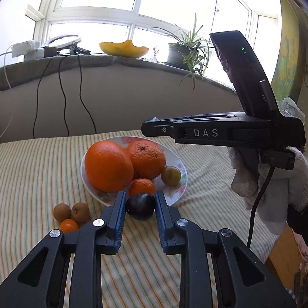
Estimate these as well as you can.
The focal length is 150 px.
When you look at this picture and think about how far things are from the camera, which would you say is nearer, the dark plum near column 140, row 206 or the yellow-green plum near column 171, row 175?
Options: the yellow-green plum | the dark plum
the dark plum
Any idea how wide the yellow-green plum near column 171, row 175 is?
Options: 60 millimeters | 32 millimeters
32 millimeters
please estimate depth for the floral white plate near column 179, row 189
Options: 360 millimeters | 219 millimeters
219 millimeters
